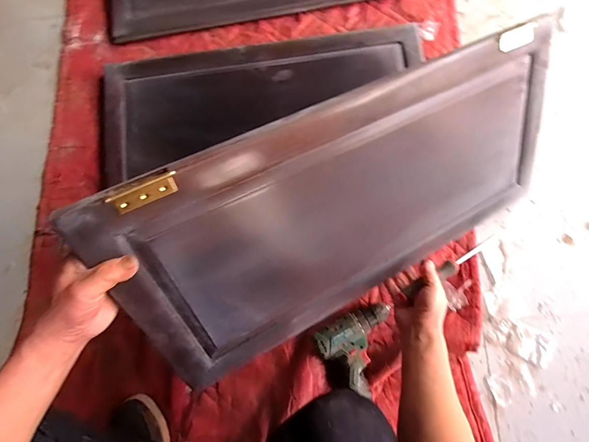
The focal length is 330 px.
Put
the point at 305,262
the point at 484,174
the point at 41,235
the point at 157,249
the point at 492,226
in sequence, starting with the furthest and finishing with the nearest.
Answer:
the point at 41,235 > the point at 492,226 > the point at 484,174 > the point at 305,262 > the point at 157,249

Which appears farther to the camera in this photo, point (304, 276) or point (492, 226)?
point (492, 226)

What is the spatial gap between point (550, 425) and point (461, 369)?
0.19 meters

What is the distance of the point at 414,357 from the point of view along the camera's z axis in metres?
0.46

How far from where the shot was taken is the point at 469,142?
0.52 m

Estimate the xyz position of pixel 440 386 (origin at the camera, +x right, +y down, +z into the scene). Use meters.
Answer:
(0.184, 0.208, 0.413)

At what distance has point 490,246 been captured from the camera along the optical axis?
2.160 feet

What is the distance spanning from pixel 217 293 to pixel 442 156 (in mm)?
399

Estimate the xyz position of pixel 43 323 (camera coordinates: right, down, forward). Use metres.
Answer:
(-0.251, 0.103, 0.346)

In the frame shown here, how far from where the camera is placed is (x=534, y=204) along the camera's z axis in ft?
2.19

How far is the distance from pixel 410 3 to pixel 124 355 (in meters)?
1.00

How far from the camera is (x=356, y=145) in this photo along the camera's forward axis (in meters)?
0.43

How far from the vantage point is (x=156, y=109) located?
0.74 metres

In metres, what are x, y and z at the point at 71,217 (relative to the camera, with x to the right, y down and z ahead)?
(-0.219, -0.004, 0.333)

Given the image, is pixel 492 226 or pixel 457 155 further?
pixel 492 226

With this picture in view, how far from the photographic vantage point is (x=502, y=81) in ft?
1.60

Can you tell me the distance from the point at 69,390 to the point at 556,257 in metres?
1.02

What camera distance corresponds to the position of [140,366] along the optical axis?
2.289 ft

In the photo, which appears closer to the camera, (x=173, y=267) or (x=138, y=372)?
(x=173, y=267)

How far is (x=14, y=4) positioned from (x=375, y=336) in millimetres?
1197

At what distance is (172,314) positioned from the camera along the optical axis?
1.423ft

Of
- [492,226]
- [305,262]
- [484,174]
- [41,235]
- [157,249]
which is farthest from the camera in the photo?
[41,235]

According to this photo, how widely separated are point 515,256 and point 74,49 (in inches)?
43.29
